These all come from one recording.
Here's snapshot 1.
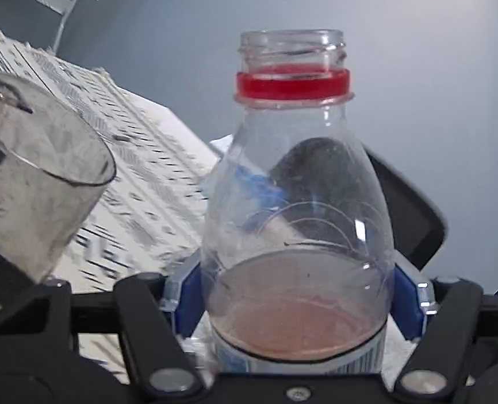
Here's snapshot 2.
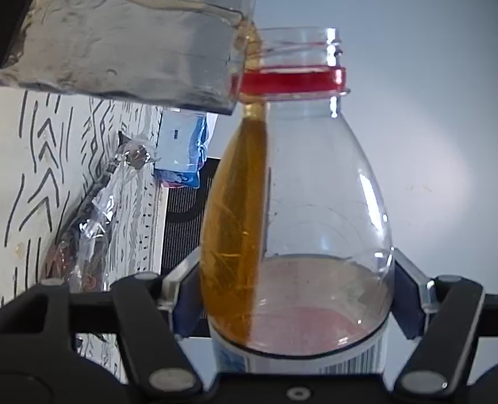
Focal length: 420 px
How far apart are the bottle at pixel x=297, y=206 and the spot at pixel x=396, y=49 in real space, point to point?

Straight line: 2.89 m.

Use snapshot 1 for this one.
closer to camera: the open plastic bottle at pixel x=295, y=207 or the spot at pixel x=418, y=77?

The open plastic bottle at pixel x=295, y=207 sits closer.

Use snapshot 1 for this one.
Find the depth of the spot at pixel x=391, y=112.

I'd estimate 1.67 m.

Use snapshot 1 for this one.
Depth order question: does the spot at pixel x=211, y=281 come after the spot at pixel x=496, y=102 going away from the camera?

No.

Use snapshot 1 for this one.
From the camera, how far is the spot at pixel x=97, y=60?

2.09 m from the camera.

